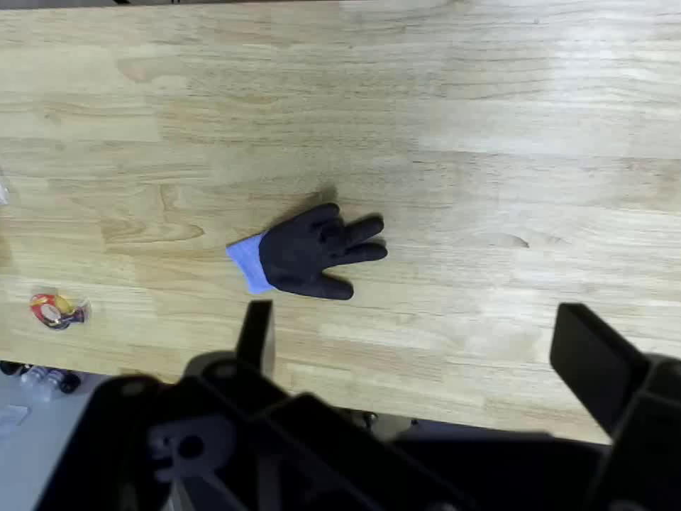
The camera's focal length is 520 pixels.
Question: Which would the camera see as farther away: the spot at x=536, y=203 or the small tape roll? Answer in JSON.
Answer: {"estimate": "small tape roll"}

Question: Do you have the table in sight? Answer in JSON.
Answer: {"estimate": true}

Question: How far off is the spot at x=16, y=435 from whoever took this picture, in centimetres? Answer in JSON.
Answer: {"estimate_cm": 152.5}

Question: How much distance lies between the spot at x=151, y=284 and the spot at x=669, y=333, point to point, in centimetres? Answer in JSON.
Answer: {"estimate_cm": 62.3}

